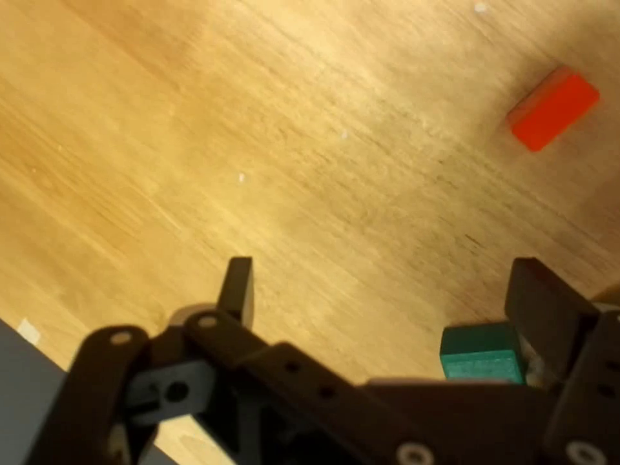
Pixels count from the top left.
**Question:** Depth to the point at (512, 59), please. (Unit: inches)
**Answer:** Approximately 8.9 in.

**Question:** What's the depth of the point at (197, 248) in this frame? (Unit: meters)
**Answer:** Approximately 0.331 m.

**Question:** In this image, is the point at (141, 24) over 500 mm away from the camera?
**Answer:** No.

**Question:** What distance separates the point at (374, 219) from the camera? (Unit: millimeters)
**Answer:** Approximately 279 mm.

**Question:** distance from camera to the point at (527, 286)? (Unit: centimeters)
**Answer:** Approximately 15.0 cm.

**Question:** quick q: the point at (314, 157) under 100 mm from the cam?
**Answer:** No.

